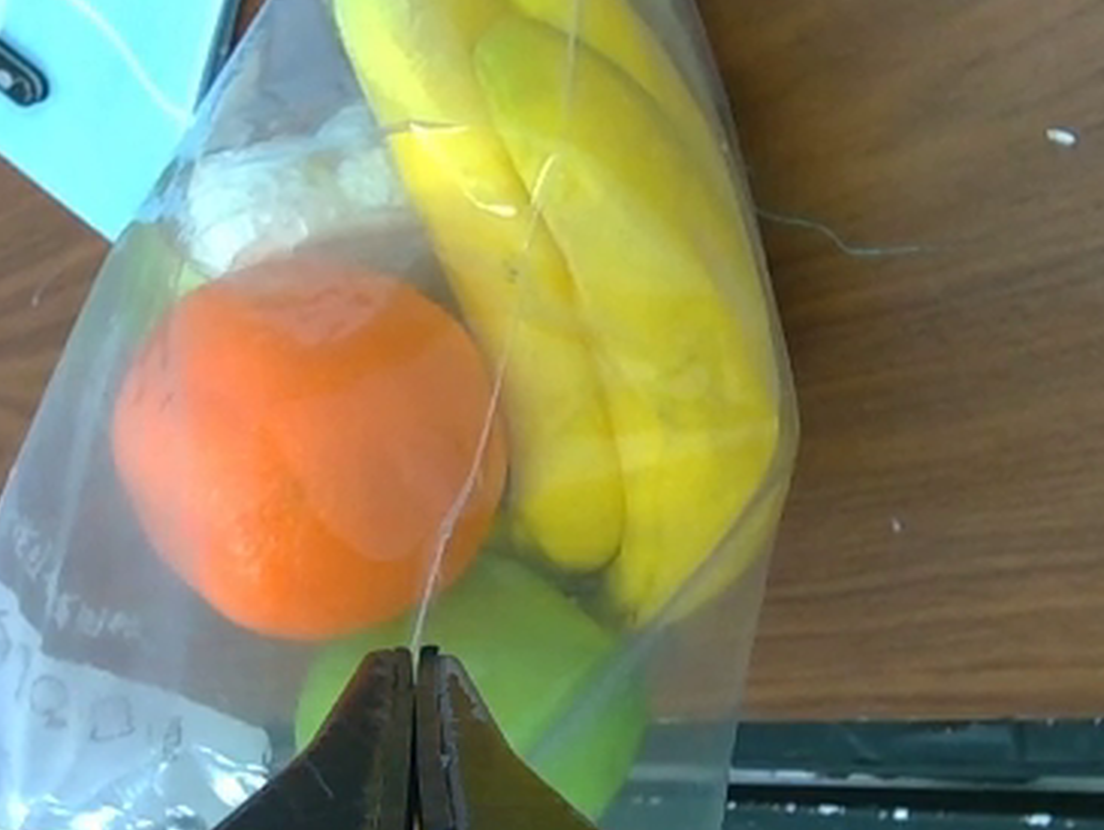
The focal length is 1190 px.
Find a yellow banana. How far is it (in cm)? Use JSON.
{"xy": [414, 1], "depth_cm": 24.0}
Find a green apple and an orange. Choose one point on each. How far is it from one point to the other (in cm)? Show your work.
Green apple: at (535, 650), depth ≈ 24.7 cm
Orange: at (306, 430), depth ≈ 22.3 cm
Difference across the image ≈ 6.3 cm
Depth difference = 24.7 - 22.3 = 2.4 cm
Distance = √(difference across the image² + depth difference²) = √(6.3² + 2.4²) = 6.7 cm
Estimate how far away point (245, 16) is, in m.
0.329
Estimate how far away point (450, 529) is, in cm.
23.4
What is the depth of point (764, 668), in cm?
37.6
